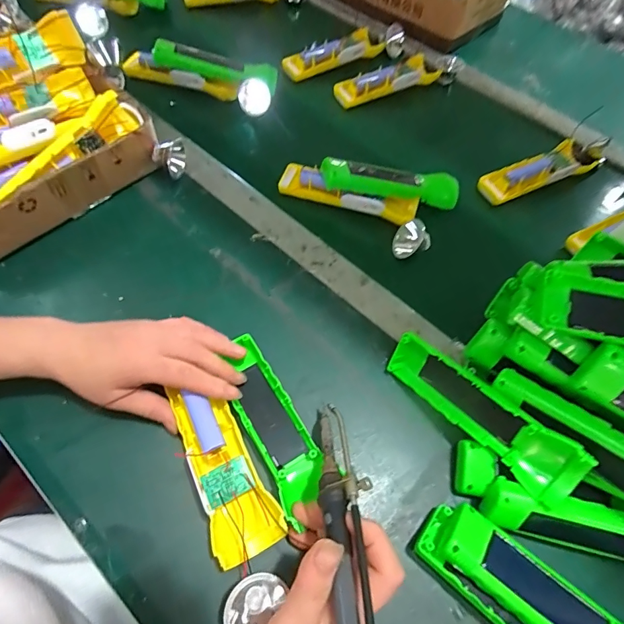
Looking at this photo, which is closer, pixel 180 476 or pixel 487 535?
pixel 487 535

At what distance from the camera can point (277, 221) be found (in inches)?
17.81

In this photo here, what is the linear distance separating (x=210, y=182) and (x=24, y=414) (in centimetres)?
30.6

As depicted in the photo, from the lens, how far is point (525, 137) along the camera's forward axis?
61.8cm

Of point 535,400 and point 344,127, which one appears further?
point 344,127

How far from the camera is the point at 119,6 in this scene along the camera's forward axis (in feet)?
2.078

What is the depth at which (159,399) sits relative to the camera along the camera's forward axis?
327 millimetres

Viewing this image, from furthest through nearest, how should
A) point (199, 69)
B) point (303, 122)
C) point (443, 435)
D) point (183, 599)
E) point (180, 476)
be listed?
point (303, 122) > point (199, 69) > point (443, 435) > point (180, 476) > point (183, 599)

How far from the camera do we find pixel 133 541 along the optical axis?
30.0 centimetres

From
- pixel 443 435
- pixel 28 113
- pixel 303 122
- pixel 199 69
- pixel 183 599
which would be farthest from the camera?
pixel 303 122

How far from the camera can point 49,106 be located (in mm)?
421

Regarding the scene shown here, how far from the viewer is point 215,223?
0.446 m

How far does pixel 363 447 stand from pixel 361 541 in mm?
104

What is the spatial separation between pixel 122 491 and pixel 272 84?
0.542 meters

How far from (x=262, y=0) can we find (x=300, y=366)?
69.0 centimetres

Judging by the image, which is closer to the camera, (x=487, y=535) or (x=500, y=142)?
(x=487, y=535)

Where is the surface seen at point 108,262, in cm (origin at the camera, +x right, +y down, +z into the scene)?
(-21.8, -5.3, 43.0)

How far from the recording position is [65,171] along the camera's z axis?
0.385 meters

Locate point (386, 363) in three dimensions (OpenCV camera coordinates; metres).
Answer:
(0.070, 0.049, 0.378)

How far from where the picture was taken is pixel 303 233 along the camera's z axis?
0.451 meters

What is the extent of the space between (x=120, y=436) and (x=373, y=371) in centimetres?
22.8

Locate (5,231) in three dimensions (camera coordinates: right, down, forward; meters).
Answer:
(-0.292, -0.077, 0.383)

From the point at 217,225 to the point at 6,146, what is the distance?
0.215m
